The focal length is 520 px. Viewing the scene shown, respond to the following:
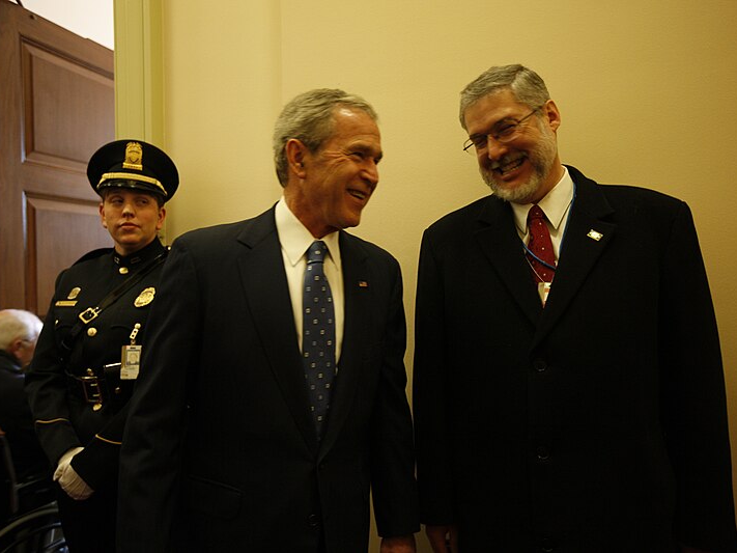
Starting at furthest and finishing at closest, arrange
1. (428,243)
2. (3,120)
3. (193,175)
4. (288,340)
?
(3,120) > (193,175) > (428,243) > (288,340)

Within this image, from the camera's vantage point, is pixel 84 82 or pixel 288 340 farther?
pixel 84 82

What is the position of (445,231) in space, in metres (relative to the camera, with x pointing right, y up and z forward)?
(0.23, 0.14, 1.57)

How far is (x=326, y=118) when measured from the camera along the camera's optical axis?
136 cm

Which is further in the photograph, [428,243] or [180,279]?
[428,243]

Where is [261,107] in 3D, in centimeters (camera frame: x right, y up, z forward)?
(-44, 70, 213)

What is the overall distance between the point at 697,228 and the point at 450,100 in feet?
3.10

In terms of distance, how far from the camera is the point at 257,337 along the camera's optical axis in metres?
1.26

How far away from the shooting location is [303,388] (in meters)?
1.24

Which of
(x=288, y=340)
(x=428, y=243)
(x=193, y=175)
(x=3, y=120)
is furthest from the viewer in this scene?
(x=3, y=120)

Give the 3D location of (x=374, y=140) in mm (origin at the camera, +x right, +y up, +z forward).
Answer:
(17, 366, 1395)

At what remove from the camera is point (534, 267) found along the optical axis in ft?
4.64

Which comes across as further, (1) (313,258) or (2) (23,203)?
(2) (23,203)

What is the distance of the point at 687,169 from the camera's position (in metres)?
1.69

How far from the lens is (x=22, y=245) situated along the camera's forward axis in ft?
9.12

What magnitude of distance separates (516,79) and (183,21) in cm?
157

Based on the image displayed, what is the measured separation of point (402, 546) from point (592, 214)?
40.4 inches

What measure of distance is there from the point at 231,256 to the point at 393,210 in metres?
0.81

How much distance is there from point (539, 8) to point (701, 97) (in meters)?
0.61

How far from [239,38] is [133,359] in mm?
1367

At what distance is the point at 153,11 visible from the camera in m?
2.22

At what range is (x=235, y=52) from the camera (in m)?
2.17

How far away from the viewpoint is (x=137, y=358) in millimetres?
1694
